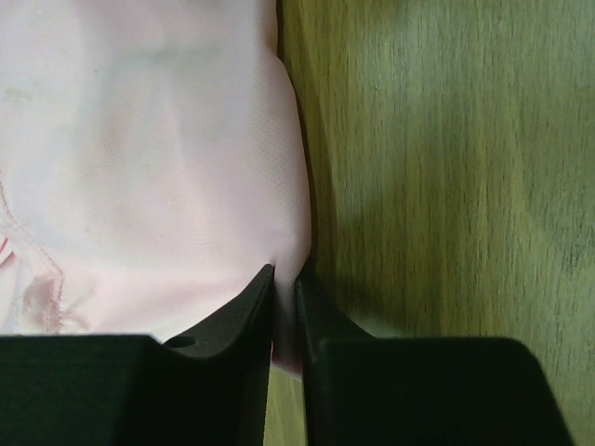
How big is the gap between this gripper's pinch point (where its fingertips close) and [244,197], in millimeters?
35

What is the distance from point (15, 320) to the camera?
23.5 cm

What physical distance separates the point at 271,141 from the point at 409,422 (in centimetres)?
12.3

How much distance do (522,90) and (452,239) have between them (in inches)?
1.95

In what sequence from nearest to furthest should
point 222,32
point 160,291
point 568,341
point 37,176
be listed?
1. point 568,341
2. point 222,32
3. point 160,291
4. point 37,176

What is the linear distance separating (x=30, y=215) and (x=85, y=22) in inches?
4.61

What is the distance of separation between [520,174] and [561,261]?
0.097ft

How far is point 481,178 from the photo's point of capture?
115 millimetres

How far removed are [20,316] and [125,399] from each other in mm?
259

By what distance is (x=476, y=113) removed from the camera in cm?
11.2

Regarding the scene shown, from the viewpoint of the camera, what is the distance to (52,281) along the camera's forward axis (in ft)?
0.732

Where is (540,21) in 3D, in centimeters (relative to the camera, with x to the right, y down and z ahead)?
(6.7, -5.7, 10.1)

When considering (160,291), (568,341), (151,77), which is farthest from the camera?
(160,291)

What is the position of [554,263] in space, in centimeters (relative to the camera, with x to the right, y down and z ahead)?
(7.9, 1.1, 11.1)

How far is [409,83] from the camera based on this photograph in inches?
4.69

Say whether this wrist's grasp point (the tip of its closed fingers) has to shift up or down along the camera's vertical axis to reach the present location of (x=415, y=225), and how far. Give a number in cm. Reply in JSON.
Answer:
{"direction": "up", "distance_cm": 2.0}

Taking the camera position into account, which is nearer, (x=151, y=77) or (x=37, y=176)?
(x=151, y=77)

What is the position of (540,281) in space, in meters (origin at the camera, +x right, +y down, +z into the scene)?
(0.076, 0.017, 0.114)

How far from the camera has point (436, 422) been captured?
0.094 ft

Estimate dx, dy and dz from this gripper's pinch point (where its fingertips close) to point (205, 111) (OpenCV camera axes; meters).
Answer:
(-0.033, -0.068, 0.003)

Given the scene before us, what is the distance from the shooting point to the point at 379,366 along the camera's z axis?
3.2 centimetres

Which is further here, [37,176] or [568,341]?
[37,176]

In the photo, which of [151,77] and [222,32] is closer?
[222,32]

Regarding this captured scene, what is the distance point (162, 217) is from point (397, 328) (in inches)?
4.61

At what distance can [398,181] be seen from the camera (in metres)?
0.128

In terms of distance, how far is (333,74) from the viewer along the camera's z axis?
0.427 ft

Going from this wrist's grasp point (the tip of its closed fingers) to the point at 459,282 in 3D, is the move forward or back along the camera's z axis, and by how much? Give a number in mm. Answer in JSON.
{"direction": "back", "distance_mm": 24}
